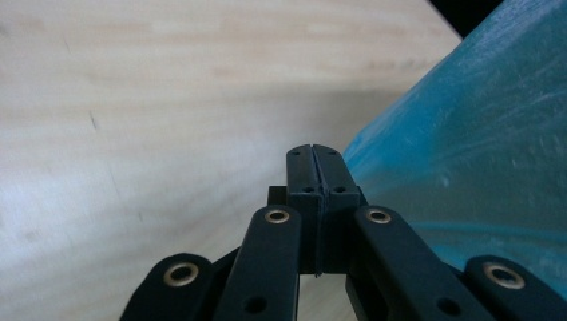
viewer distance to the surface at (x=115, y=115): 7.2 inches.
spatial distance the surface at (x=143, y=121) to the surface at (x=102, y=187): 2.0 inches.
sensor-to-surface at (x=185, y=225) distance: 6.6 inches.
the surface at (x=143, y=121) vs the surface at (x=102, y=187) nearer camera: The surface at (x=102, y=187).
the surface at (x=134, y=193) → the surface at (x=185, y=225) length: 1.3 inches.
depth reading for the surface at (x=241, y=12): 11.5 inches.
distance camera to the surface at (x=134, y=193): 6.5 inches.
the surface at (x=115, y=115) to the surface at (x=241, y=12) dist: 6.9 inches.
